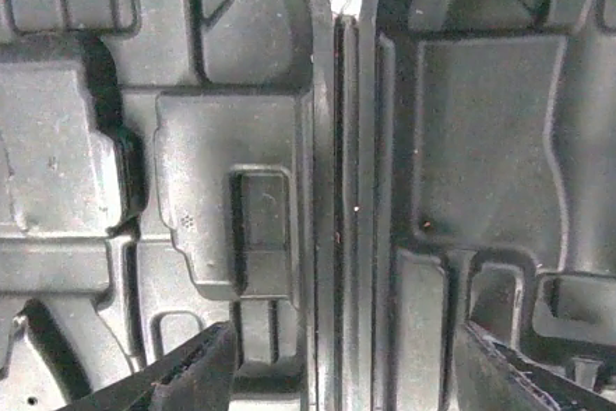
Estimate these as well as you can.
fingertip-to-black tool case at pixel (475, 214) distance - 5 cm
